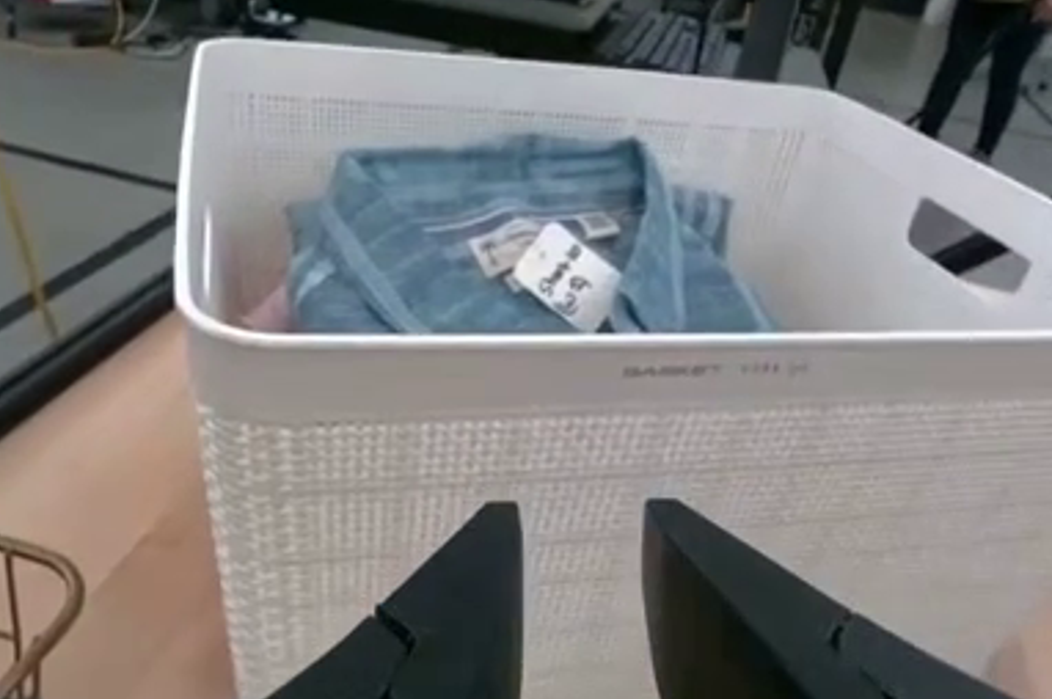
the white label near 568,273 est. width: 0.048 m
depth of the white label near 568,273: 0.421 m
